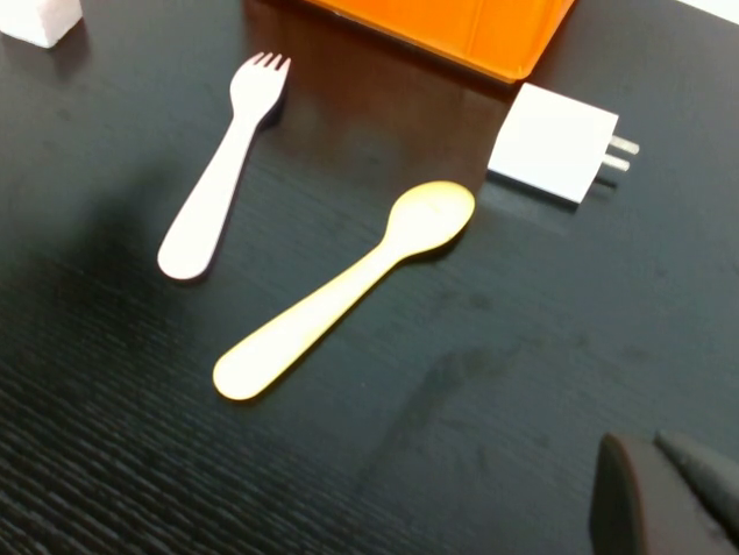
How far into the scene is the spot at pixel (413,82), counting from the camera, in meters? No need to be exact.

Its depth is about 0.41 m.

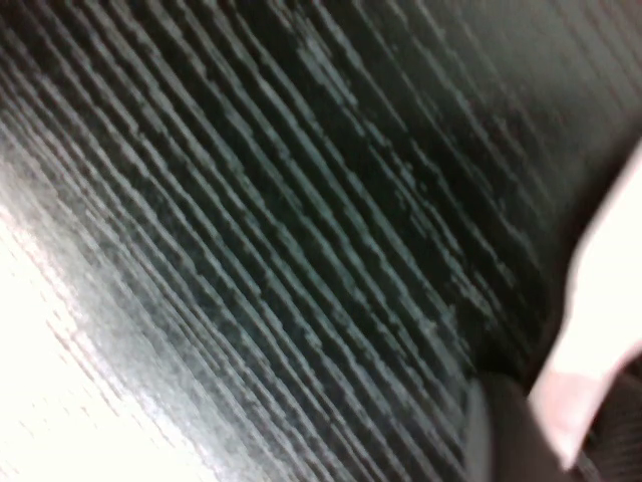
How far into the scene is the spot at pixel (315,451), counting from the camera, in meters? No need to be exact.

Its depth is about 0.13 m.

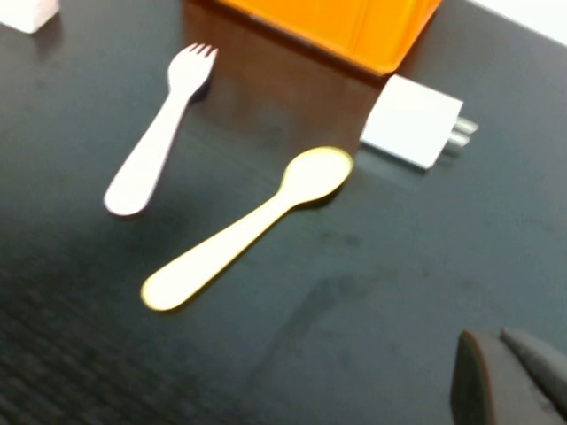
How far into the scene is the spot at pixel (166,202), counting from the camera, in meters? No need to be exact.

Its depth is about 0.33 m.

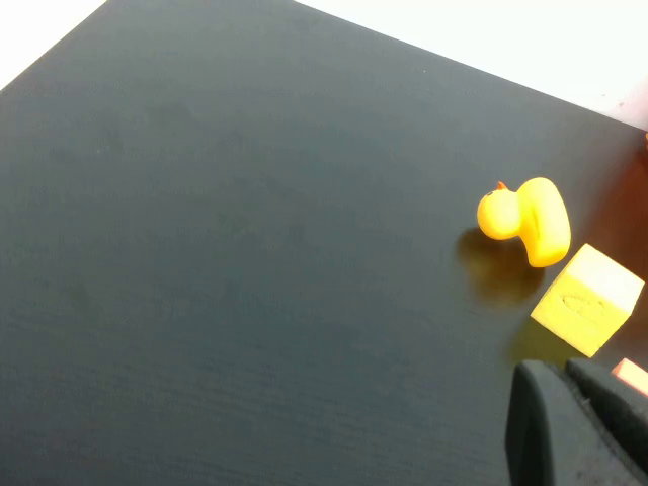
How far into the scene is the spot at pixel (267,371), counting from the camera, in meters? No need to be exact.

Its depth is about 0.25 m.

